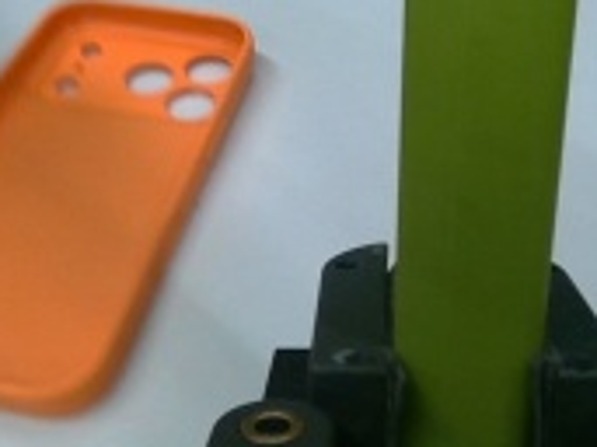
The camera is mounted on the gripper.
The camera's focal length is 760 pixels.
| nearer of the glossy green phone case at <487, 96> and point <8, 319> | glossy green phone case at <487, 96> |
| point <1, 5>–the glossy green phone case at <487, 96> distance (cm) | 27.0 |
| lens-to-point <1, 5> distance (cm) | 29.6 |
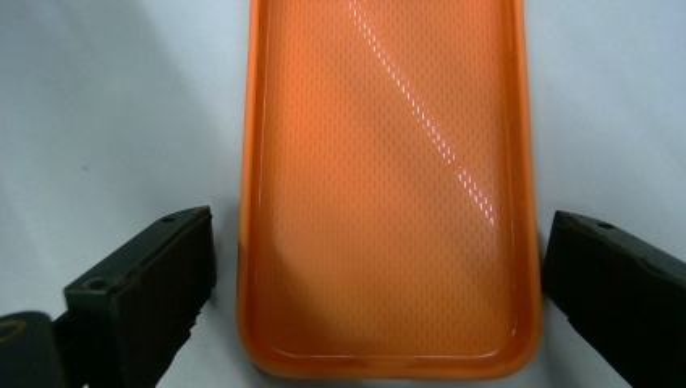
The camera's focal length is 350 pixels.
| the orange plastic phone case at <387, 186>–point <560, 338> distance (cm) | 5.5 |
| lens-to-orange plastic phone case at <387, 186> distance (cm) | 9.5 |
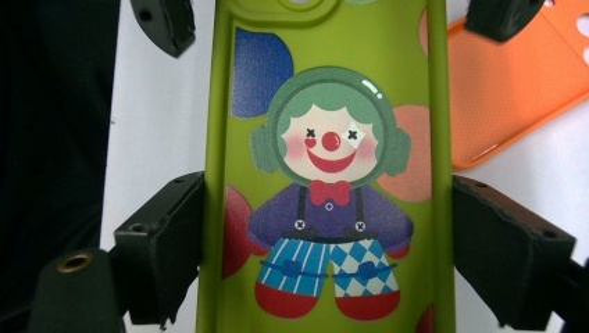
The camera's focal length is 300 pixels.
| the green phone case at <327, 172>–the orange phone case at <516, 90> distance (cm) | 16.3 |
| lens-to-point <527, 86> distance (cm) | 17.5 |
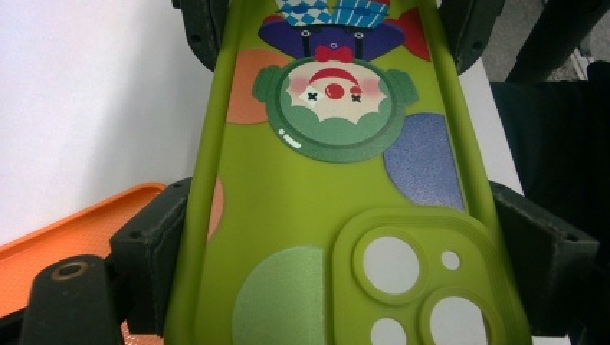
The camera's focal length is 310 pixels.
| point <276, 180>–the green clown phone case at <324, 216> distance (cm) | 1.3 |
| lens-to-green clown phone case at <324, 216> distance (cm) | 6.3 |
